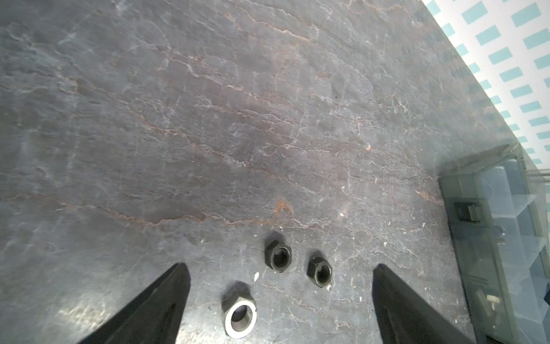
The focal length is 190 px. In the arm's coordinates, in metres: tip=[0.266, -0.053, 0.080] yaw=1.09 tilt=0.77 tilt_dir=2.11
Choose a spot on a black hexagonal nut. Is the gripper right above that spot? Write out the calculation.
Black hexagonal nut: at (278, 251)
Going straight down, the gripper lands at: (237, 247)
Gap right in the image ~ 0.035 m
Gap up in the image ~ -0.005 m
Image right, in the arm's axes = (cos(yaw), sin(yaw)) = (cos(1.09), sin(1.09)) = (0.462, 0.887)
Image up, in the arm's axes = (-sin(yaw), cos(yaw)) = (-0.887, 0.462)
Move = gap right * image right + gap up * image up = 0.035 * (0.462, 0.887) + (-0.005) * (-0.887, 0.462) = (0.021, 0.029) m
New position = tip + move = (0.266, -0.053) + (0.021, 0.029) = (0.287, -0.024) m
Distance to move = sqrt(0.021**2 + 0.029**2) = 0.036 m
Lined up (within 0.02 m)? 0.036 >= 0.02, so no
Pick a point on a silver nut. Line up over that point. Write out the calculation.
Silver nut: at (239, 307)
Going straight down, the gripper lands at: (237, 247)
Gap right in the image ~ 0.003 m
Gap up in the image ~ -0.042 m
Image right, in the arm's axes = (cos(yaw), sin(yaw)) = (cos(1.09), sin(1.09)) = (0.462, 0.887)
Image up, in the arm's axes = (-sin(yaw), cos(yaw)) = (-0.887, 0.462)
Move = gap right * image right + gap up * image up = 0.003 * (0.462, 0.887) + (-0.042) * (-0.887, 0.462) = (0.039, -0.017) m
New position = tip + move = (0.266, -0.053) + (0.039, -0.017) = (0.305, -0.070) m
Distance to move = sqrt(0.039**2 + (-0.017)**2) = 0.043 m
Lined up already (within 0.02 m)? 0.043 >= 0.02, so no
